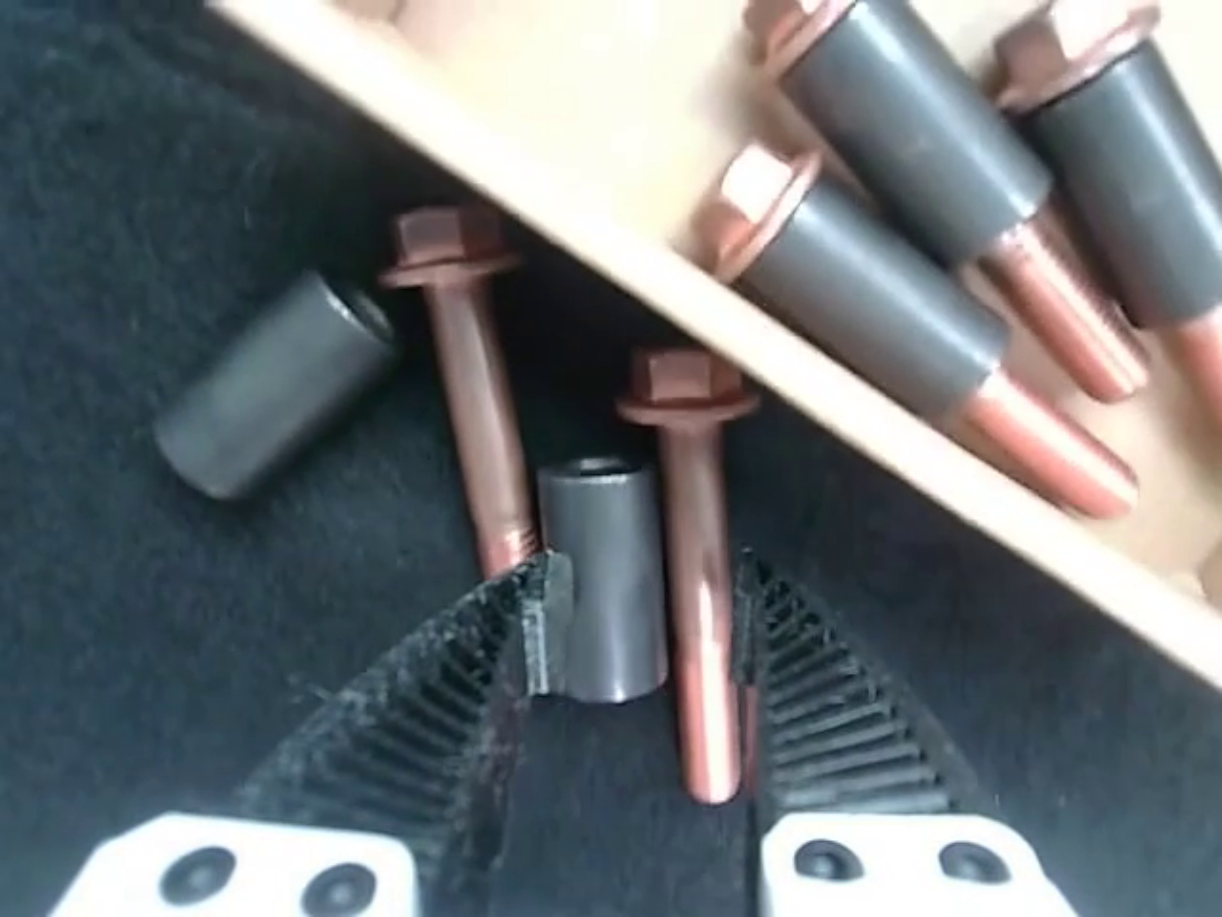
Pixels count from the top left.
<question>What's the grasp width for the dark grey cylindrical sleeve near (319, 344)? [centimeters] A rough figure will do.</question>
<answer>About 2 centimeters.</answer>
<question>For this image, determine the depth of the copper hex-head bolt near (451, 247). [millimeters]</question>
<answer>Depth: 129 millimeters.</answer>
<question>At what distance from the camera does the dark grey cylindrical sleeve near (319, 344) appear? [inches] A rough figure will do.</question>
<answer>5 inches from the camera.</answer>
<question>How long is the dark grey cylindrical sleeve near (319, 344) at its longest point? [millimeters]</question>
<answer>My estimate is 41 millimeters.</answer>
